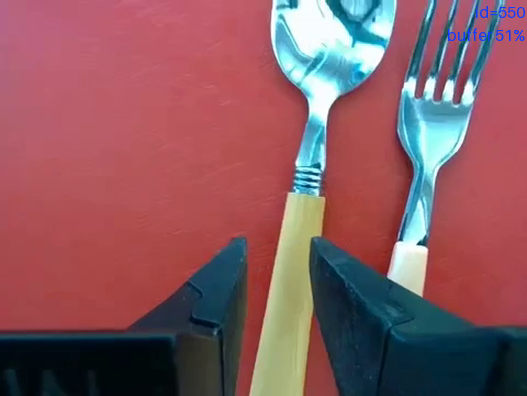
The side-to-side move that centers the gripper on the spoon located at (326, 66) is 0.6 inches to the right.
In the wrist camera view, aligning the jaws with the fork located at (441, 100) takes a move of 2.2 inches to the right and 1.7 inches up.
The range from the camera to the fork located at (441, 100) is 5.0 inches.
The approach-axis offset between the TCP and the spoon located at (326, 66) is 1.7 inches.
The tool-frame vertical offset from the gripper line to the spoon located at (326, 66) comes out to 2.2 inches up.
